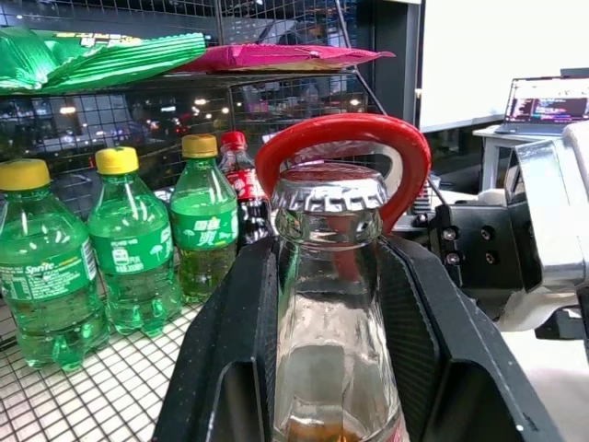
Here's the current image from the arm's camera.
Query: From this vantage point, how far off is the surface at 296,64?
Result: 23.7 centimetres
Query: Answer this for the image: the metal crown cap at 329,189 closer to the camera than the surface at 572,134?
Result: yes
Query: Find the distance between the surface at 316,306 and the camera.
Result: 9.4 centimetres
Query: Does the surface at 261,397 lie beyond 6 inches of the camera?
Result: no
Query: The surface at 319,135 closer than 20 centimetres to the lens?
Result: yes
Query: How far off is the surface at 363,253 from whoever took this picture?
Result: 9.0 centimetres
